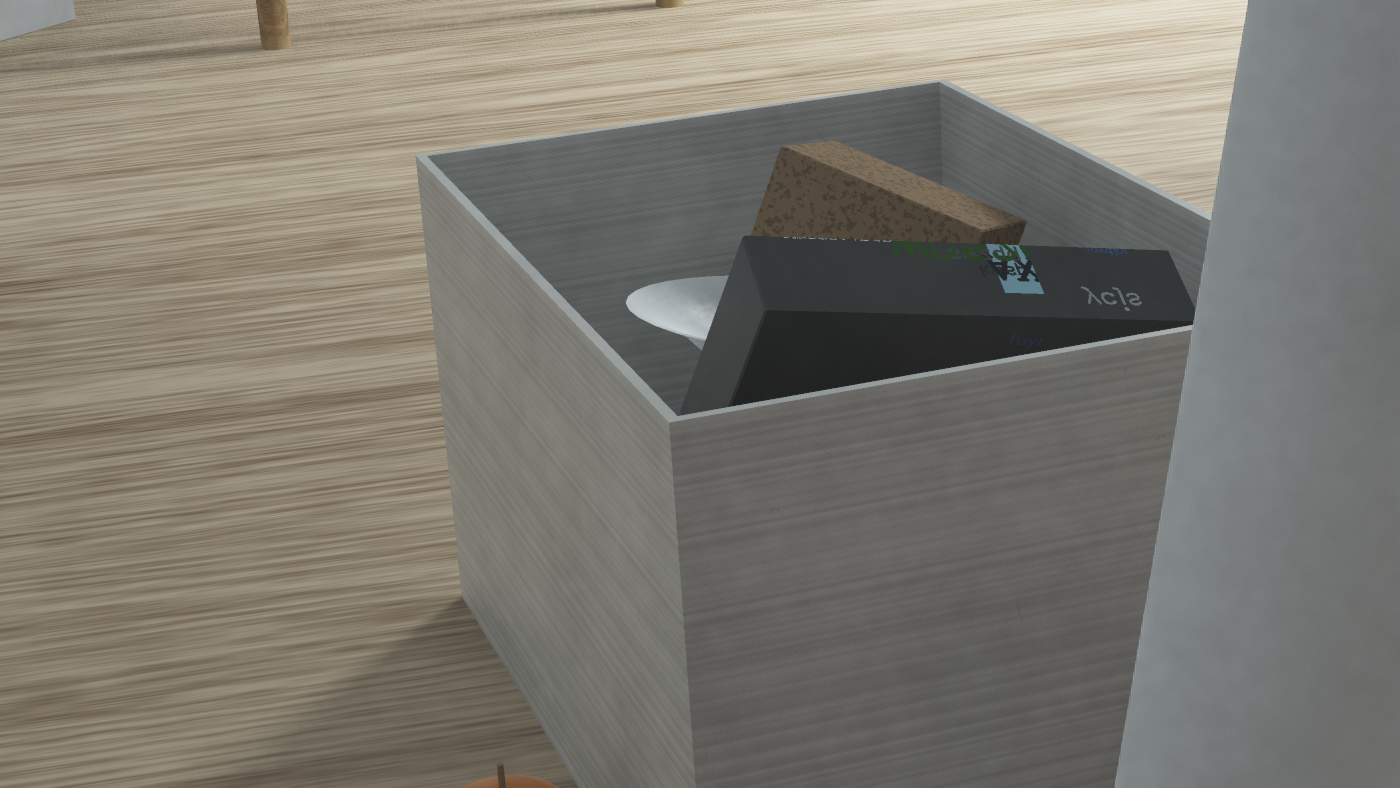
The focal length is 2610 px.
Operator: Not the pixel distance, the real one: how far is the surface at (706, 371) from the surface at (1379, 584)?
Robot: around 425 mm
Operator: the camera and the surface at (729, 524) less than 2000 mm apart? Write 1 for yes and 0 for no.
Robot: 1
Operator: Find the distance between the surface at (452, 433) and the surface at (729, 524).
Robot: around 373 mm
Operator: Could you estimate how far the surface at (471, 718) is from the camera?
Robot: around 1140 mm
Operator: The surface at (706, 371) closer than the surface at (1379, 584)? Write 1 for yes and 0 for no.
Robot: 0
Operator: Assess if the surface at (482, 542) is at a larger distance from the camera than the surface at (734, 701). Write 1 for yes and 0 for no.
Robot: 1
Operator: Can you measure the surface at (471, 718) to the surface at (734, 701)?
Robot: around 281 mm
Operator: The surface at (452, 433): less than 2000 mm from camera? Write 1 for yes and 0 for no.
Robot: 1
